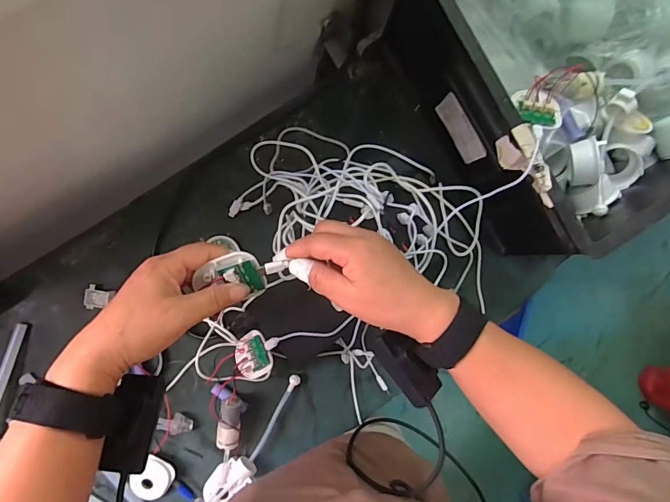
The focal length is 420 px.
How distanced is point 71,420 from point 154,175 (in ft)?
1.34

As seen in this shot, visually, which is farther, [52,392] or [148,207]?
[148,207]

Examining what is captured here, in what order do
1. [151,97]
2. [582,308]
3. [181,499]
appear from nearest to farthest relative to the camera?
[151,97], [181,499], [582,308]

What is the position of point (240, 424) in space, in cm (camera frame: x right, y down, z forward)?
(-11.7, 21.4, 51.3)

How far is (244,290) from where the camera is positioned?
34.3 centimetres

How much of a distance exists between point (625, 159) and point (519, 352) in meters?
0.36

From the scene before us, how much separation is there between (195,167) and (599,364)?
140.4cm

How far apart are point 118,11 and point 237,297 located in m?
0.24

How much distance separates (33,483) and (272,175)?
0.34m

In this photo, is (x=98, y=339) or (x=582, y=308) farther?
(x=582, y=308)

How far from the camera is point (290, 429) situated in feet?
1.79

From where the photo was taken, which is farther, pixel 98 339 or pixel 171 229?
pixel 171 229

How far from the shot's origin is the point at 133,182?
1.908 feet

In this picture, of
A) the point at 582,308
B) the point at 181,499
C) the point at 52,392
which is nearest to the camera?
the point at 52,392

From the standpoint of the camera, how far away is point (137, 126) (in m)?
0.50

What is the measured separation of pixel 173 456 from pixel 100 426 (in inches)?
11.19

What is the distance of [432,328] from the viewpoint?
31.5cm

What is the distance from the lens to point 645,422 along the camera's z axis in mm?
1180

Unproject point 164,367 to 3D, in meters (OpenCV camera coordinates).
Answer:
(-0.214, 0.146, 0.522)

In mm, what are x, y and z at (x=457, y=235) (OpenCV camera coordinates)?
(144, -19, 488)

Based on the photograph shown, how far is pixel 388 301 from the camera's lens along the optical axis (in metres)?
0.32

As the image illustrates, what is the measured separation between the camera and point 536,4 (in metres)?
0.47

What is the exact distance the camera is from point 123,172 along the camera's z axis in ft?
1.83
